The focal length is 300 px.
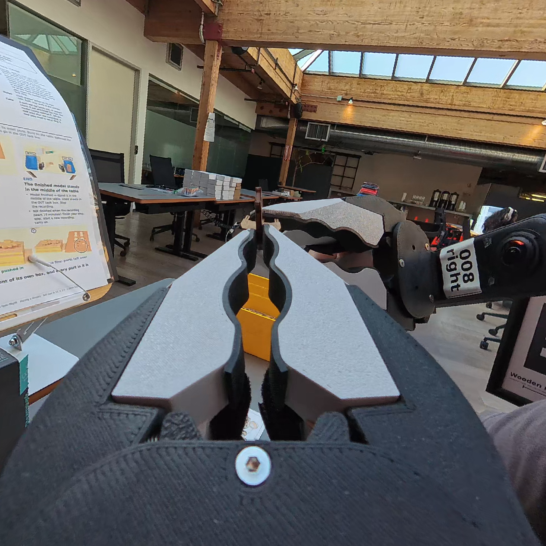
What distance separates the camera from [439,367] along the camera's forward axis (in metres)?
0.07

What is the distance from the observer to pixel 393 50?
364.9 centimetres

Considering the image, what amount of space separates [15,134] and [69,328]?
374 mm

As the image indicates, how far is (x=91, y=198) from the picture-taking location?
1.581ft

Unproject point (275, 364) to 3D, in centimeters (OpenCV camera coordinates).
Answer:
(0.0, 2.2, 7.4)

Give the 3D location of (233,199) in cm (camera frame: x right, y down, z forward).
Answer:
(-50.8, -92.8, 370.5)

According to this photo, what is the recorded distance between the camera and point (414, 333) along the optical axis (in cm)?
273.8

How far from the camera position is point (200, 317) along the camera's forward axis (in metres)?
0.08

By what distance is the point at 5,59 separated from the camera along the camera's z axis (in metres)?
0.42

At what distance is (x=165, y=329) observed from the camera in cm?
8.0

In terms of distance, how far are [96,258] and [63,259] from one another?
5.4cm

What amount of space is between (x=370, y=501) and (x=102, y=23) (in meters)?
5.70

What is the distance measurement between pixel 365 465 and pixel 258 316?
0.55m

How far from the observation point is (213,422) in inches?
17.31

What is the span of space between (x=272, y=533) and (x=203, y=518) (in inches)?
0.40

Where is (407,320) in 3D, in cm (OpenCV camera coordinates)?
(9.2, 3.2, 21.4)

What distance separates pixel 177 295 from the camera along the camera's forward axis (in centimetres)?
9.2

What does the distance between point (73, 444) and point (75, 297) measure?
0.46 metres
